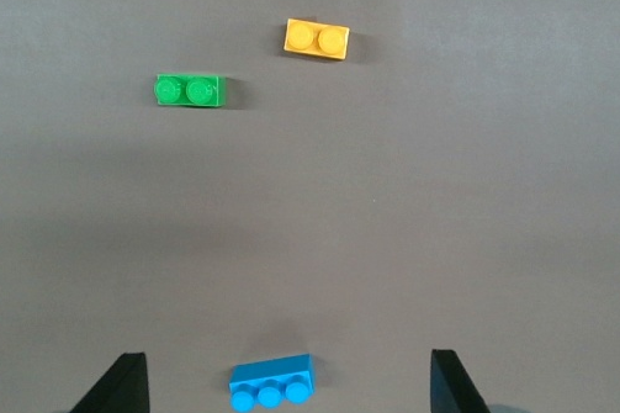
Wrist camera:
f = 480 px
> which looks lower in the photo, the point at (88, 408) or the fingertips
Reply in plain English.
In the photo, the point at (88, 408) appears lower than the fingertips.
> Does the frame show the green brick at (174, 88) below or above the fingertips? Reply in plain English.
The green brick at (174, 88) appears above the fingertips in the frame.
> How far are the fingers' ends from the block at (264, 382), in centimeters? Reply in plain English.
Distance from the claw tips to the block at (264, 382) is estimated at 43.0 centimeters.
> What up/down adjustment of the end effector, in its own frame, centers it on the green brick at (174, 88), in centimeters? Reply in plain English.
The TCP, moving up or down in the gripper frame to center on the green brick at (174, 88), needs to go 12.5 centimeters up.
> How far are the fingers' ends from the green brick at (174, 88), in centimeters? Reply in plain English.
Distance from the claw tips to the green brick at (174, 88) is estimated at 37.3 centimeters.
